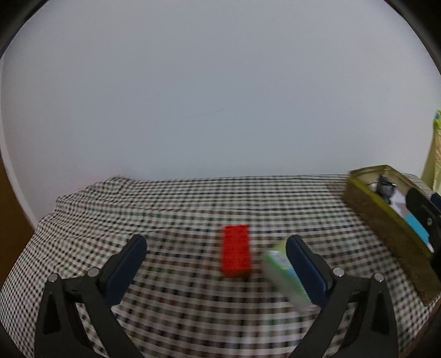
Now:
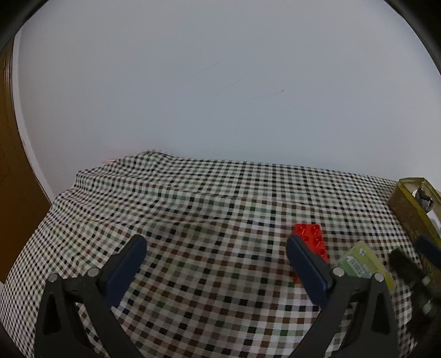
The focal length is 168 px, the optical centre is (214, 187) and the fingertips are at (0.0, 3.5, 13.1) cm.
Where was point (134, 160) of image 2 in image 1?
[103, 185]
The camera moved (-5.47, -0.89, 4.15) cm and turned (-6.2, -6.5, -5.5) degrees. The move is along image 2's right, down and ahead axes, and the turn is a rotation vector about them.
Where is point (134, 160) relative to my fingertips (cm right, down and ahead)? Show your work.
In image 1: (103, 185)
Lens distortion: too large to triangulate
Depth by eye ≈ 30.2 cm
Right of the camera ≈ -15.8 cm
Down from the camera ≈ -5.5 cm
From the fingertips = (right, down, depth) - fingertips = (-15.8, -5.5, 30.2) - (0.0, 3.5, 13.1) = (-15.8, -9.0, 17.1) cm
Between the fingers? no
